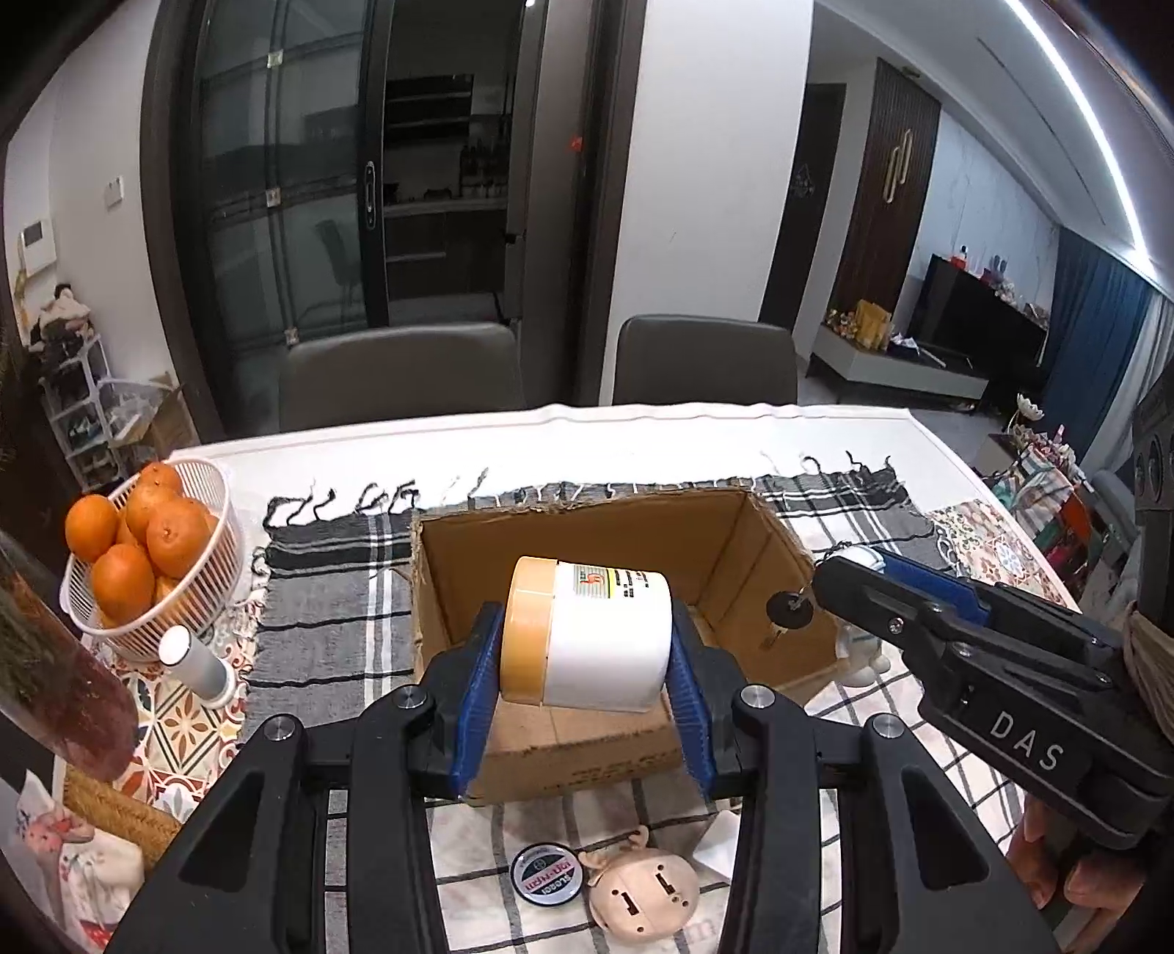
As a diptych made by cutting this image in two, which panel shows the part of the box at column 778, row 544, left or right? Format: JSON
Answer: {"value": "right"}
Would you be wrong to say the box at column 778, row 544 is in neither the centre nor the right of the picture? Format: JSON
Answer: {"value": "yes"}
